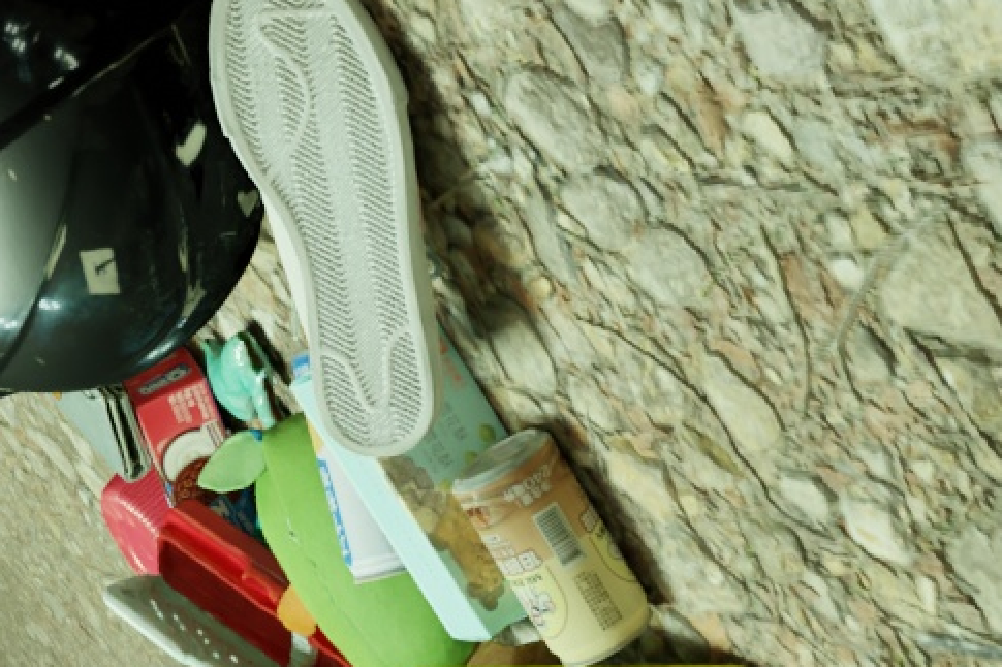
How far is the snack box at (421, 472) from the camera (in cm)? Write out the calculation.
Endpoints: (321, 423), (482, 641)
Physical span: about 14.6 cm
Span in pixels = sqrt((482 - 321)^2 + (641 - 423)^2) = 271 px
Focal length: about 1900 px
Depth = focal length * physical span / span in pixels = 1900 * 14.6 / 271 = 102.4 cm
